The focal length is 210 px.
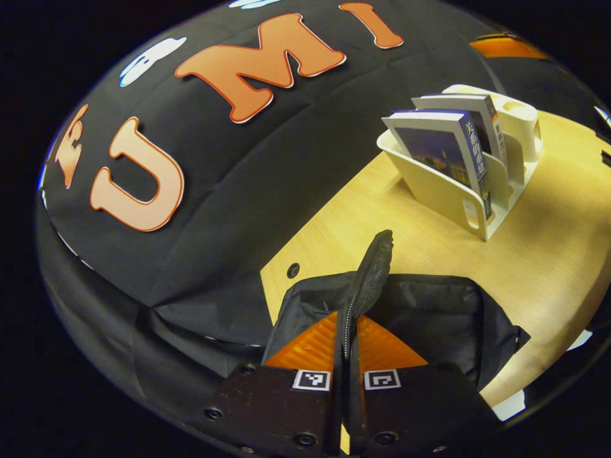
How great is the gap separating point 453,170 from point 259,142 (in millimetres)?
422

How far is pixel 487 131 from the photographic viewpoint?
7.28 inches

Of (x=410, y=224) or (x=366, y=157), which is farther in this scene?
(x=366, y=157)

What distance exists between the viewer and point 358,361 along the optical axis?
2.97 inches

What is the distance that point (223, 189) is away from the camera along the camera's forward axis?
49.3 centimetres

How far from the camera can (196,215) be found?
0.508m

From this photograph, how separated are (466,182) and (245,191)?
497 mm

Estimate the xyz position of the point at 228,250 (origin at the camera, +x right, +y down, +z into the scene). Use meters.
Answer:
(-0.249, 0.075, 0.615)

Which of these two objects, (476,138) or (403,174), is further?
(403,174)

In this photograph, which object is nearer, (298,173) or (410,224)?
(410,224)

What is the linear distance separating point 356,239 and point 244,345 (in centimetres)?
77.2

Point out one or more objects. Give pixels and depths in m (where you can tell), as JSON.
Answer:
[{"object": "wooden table", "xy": [556, 241]}, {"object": "black schoolbag", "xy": [435, 318]}, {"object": "grey book", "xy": [464, 105], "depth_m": 0.181}, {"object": "white bookshelf", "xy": [442, 190], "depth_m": 0.267}, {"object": "blue book", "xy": [442, 149], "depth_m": 0.222}]

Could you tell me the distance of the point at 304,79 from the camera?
37.7cm

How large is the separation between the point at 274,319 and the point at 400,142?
0.577 meters

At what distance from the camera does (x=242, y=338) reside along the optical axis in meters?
0.792

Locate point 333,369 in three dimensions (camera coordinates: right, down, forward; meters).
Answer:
(0.010, 0.072, 0.071)

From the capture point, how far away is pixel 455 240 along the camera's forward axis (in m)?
0.304

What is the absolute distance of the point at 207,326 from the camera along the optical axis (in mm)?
742
